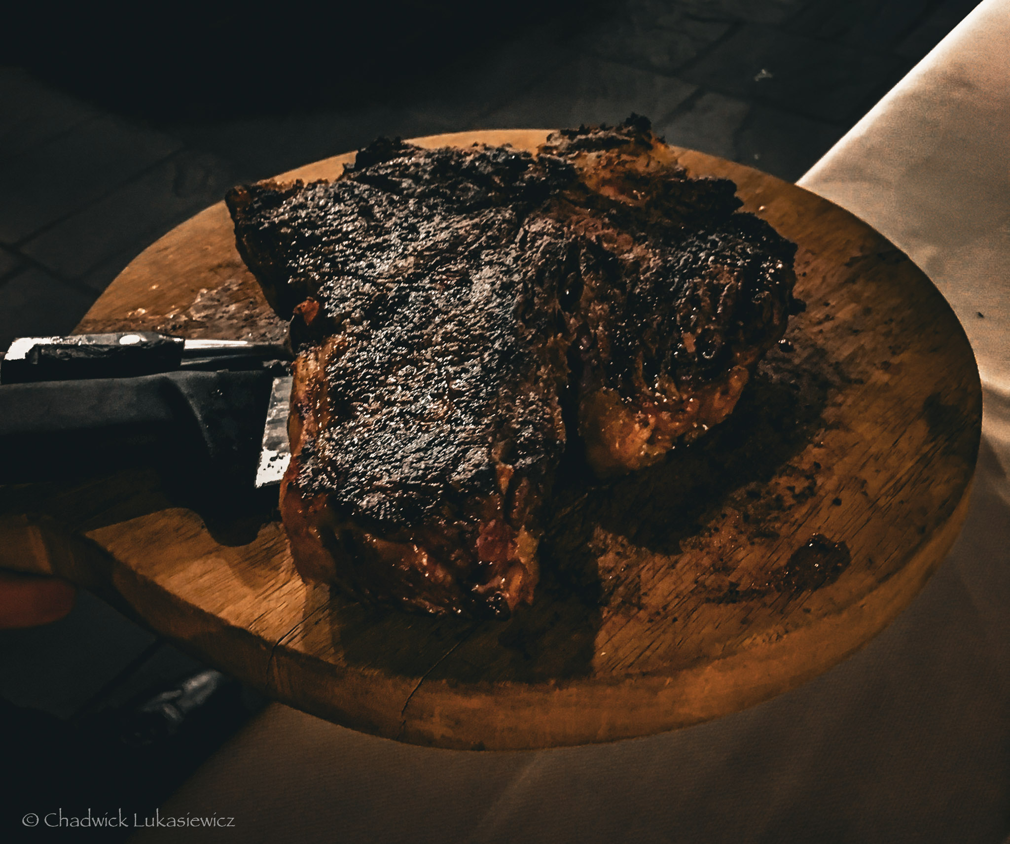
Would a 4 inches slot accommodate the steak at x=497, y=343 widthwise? No
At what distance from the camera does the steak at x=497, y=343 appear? 33.3 centimetres
